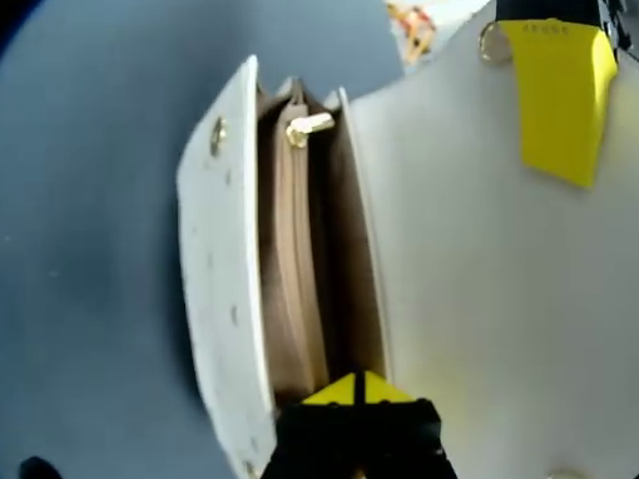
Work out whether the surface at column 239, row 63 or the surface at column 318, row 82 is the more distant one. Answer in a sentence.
Out of the surface at column 239, row 63 and the surface at column 318, row 82, the one further from the camera is the surface at column 318, row 82.

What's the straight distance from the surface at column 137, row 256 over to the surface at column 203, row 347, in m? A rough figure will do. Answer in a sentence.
Measured in 3D, the distance from the surface at column 137, row 256 to the surface at column 203, row 347 is 0.08 m.

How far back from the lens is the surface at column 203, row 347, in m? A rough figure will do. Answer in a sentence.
The camera sees the surface at column 203, row 347 at a depth of 0.14 m.

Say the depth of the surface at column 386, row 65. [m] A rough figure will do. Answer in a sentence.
The surface at column 386, row 65 sits 0.43 m from the camera.

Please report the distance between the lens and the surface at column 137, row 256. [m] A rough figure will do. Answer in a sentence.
From the lens, the surface at column 137, row 256 is about 0.16 m away.

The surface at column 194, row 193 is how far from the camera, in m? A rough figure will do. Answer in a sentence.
In this image, the depth of the surface at column 194, row 193 is roughly 0.14 m.

